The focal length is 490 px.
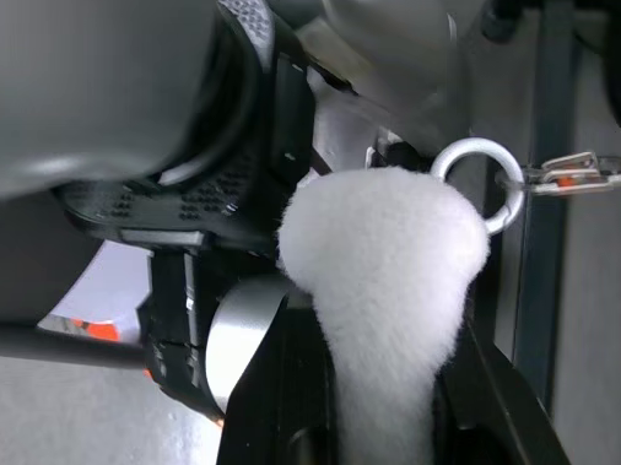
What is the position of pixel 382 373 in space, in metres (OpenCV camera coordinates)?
(0.010, 0.019, 0.066)

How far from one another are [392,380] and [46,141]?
101 millimetres

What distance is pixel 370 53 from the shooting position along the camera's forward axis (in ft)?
0.995

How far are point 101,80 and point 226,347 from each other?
0.117m

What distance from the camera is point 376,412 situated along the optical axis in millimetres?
66

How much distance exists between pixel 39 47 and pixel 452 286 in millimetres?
97

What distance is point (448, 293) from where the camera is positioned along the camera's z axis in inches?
2.75

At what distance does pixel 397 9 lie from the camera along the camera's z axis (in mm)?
284

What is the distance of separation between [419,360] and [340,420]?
1.4 cm

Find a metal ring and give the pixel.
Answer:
(481, 184)

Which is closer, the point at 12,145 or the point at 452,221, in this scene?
the point at 452,221

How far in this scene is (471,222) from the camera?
7.2 centimetres

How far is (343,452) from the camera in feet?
0.219

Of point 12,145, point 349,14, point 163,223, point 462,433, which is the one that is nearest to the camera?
point 462,433

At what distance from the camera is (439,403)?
6.5 cm

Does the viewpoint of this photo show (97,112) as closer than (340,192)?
No

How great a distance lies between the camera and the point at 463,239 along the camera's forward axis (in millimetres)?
71

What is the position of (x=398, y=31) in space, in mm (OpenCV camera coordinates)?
(53, -122, 298)
